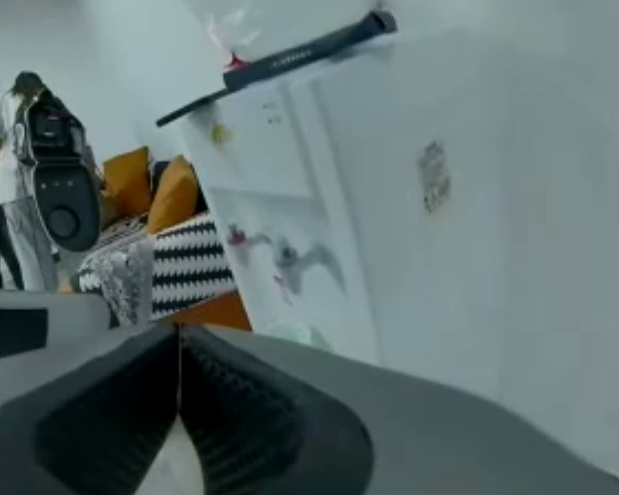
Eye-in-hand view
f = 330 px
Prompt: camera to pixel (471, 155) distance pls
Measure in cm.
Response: I'd say 38.0 centimeters.

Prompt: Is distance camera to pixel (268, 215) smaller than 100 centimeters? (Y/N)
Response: Y.

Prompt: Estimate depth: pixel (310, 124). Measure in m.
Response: 0.239 meters.

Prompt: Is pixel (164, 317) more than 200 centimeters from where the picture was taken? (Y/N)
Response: N.

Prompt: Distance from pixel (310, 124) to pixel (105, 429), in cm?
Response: Estimated: 22.2 centimeters.

